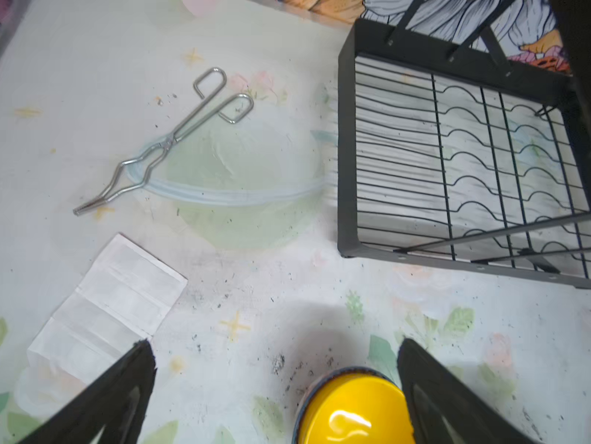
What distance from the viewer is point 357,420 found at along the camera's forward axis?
9.29 inches

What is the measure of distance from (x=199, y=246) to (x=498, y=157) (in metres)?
0.438

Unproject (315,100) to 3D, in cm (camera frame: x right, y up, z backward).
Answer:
(2.7, 16.2, -35.5)

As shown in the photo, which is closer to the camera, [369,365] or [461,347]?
[369,365]

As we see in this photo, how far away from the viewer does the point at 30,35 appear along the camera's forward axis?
27.3cm

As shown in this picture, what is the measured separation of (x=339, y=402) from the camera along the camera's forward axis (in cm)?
22.8

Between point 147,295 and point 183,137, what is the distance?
0.174 metres

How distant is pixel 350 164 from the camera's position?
0.275 metres

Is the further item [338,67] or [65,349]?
[338,67]

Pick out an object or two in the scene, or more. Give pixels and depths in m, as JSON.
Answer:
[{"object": "table", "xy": [46, 173], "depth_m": 0.246}]

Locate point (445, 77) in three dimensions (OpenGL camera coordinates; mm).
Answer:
(230, 209, -396)

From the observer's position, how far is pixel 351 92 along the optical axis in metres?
0.295

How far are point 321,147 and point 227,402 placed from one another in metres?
0.295

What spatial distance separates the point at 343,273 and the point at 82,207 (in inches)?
11.64

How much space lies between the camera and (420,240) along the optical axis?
0.345m

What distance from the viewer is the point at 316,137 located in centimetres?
34.1

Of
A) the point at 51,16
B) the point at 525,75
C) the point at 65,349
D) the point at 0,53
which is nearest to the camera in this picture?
the point at 65,349

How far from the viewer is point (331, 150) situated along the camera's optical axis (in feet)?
1.124
